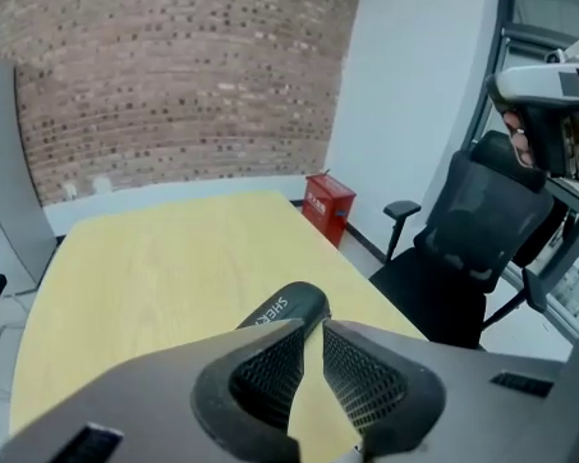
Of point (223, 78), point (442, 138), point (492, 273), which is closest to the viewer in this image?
point (492, 273)

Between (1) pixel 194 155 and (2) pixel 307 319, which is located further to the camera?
(1) pixel 194 155

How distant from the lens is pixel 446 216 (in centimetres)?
74.3

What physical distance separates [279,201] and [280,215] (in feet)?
0.24

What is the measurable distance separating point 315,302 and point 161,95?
5.184 ft

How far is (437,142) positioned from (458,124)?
164 mm

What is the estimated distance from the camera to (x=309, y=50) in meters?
1.19

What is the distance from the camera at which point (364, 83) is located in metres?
1.23

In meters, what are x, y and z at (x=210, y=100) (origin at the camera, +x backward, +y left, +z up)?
(-1.199, 0.595, 0.933)

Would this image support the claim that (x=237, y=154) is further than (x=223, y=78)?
Yes

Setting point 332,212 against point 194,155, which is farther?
point 194,155

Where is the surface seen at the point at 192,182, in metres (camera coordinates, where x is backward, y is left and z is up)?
(-1.507, 0.807, 0.398)

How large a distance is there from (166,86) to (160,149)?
445mm

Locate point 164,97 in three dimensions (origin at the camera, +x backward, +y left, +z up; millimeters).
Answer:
(-1057, 882, 893)

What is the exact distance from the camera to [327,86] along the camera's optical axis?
1435 millimetres

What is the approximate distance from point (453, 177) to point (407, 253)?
0.45 meters

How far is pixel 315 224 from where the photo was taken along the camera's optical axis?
1386 millimetres

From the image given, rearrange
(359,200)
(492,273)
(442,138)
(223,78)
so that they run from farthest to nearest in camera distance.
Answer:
(359,200) > (223,78) > (442,138) > (492,273)

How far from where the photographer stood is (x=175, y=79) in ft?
3.34

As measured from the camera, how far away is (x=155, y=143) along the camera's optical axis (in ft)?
3.97

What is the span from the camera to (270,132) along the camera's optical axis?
152.0cm

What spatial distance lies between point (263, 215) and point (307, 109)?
57.88 inches

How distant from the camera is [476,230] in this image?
62.0cm
